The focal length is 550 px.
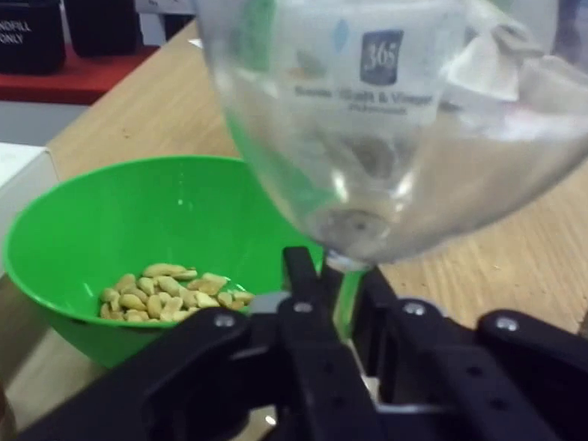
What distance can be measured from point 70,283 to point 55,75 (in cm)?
119.3

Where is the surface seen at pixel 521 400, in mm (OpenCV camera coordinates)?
(37, 29, 94)

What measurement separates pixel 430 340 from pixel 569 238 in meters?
0.314

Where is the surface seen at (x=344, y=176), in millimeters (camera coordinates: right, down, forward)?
(11, -10, 124)

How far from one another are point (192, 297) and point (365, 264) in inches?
6.67

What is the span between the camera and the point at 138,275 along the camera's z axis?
30.1 cm

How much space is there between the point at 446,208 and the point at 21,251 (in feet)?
0.600

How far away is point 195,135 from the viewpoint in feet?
1.667

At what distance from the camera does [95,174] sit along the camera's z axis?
285 mm

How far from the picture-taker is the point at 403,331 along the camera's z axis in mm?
122

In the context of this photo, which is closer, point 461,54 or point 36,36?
point 461,54

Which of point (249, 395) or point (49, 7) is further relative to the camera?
point (49, 7)

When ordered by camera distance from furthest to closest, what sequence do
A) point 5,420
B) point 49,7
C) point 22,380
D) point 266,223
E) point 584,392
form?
1. point 49,7
2. point 266,223
3. point 22,380
4. point 5,420
5. point 584,392

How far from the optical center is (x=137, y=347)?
191 mm

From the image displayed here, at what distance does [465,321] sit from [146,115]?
375 millimetres

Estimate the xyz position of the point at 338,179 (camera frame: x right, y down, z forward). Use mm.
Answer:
(10, -9, 125)

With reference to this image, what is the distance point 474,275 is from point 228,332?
10.21 inches

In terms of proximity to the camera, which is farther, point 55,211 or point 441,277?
point 441,277

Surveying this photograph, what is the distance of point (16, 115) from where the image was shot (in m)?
1.248

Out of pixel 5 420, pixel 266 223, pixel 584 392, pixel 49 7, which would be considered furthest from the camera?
pixel 49 7

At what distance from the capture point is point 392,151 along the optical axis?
0.390ft

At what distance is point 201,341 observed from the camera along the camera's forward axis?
11.0cm

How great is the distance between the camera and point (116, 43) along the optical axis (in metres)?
1.395
